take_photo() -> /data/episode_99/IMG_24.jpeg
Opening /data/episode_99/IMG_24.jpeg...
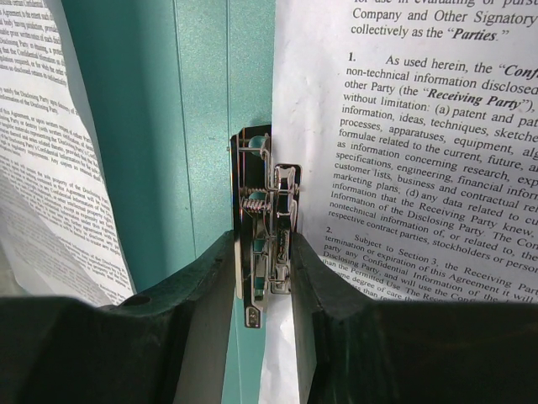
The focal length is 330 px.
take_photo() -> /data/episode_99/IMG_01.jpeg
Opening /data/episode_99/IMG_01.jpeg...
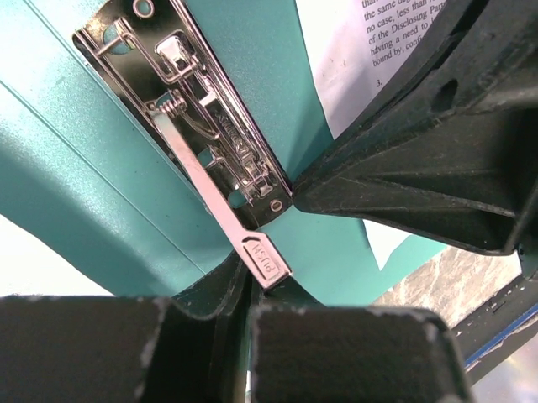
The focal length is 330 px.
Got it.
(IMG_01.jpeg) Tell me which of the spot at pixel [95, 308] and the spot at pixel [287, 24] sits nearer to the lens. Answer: spot at pixel [95, 308]
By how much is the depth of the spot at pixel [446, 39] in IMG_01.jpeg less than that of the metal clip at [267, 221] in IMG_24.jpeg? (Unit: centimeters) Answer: 5.1
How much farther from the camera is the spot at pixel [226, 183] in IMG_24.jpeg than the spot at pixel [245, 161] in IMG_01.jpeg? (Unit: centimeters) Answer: 2.7
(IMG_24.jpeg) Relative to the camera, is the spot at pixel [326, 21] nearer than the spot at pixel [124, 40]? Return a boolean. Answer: True
